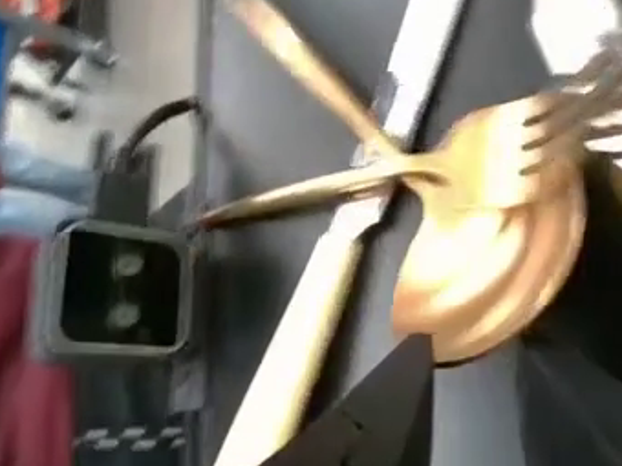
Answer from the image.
Roughly how far is the gold fork @ 489,156 from the gold spoon @ 491,254 in the actual scene, in millimeters? Roughly is fine.
=> 18
Who's closer to the camera, the gold spoon @ 491,254 or the spot at pixel 288,404?
=> gold spoon @ 491,254
Camera-to-gold fork @ 489,156 range, in millimeters? Roughly is fine.
=> 100
depth of the spot at pixel 209,55
[millimeters] Roughly is fine.
=> 237
How much greater is the camera distance to the spot at pixel 383,187 than to the spot at pixel 529,302, in millimeters? Roughly is fine.
=> 55
How far back is the spot at pixel 262,275 relative to the spot at pixel 412,412, as seen by the camera, in millimeters? Roughly is fine.
=> 112
From where this photo was taken, how far away is the spot at pixel 619,313, in millimeters? Roughly is fine.
=> 94
How far are the spot at pixel 288,404 and the spot at pixel 529,302 from each other, in millimeters? Roughly is fine.
=> 84
